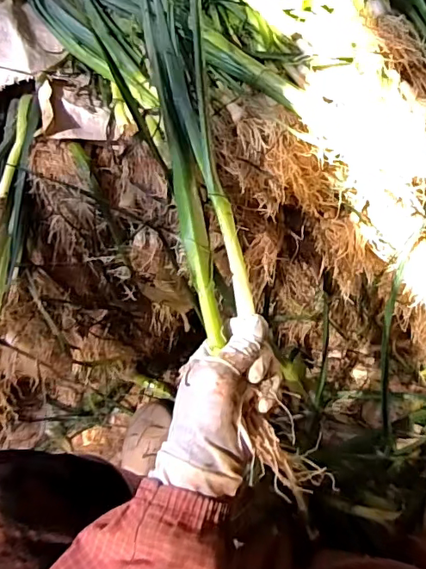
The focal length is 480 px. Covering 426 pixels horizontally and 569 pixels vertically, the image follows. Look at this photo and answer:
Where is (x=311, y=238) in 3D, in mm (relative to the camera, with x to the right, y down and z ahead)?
(137, -66, 639)

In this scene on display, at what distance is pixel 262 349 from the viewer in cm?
38.9

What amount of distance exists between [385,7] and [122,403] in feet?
2.252

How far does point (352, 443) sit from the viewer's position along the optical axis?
74.8 centimetres

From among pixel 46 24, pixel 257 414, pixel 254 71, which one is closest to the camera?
pixel 257 414

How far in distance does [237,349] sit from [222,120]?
0.839 feet

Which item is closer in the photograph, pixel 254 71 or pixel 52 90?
pixel 254 71

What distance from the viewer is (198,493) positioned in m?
0.352

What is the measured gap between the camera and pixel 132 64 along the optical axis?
1.867 feet

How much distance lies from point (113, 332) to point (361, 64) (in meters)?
0.461

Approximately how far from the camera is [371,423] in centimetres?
77.1

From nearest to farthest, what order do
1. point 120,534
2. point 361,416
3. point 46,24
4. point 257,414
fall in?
point 120,534, point 257,414, point 46,24, point 361,416

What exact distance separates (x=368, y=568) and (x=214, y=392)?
22.3cm

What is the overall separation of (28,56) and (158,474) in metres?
0.512

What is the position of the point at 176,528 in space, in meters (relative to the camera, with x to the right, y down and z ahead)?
(-0.017, 0.149, 0.336)

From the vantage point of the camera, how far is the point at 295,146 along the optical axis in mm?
480

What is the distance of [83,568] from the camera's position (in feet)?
1.147

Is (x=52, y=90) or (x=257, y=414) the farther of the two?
(x=52, y=90)

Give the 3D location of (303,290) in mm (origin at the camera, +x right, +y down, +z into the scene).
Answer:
(133, 5, 680)

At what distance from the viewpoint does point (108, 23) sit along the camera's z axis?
59.7cm

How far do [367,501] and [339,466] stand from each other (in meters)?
0.058

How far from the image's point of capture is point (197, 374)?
1.225 ft

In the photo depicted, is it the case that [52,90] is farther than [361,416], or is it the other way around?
[361,416]
